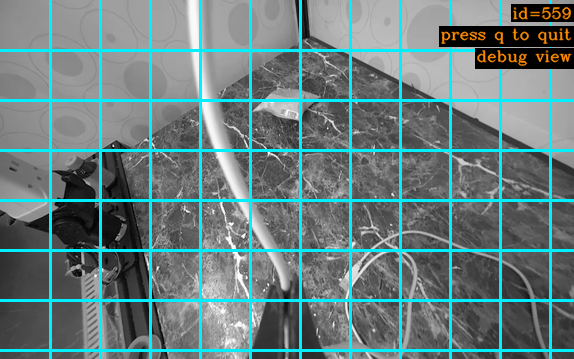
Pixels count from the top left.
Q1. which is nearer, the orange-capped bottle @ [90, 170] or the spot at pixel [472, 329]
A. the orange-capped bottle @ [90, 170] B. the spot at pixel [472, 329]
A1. B

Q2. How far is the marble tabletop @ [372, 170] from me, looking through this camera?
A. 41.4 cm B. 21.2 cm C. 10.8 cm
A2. A

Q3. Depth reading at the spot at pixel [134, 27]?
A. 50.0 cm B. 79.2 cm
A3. A

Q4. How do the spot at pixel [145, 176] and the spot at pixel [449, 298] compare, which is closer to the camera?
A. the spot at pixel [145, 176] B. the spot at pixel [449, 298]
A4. B

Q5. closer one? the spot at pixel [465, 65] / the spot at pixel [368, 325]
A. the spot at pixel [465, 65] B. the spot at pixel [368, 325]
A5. B

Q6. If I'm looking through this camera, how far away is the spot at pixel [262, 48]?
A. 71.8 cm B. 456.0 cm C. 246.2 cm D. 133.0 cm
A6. A

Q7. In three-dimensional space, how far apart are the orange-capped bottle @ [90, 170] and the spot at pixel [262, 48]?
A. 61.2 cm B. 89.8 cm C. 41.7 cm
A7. A

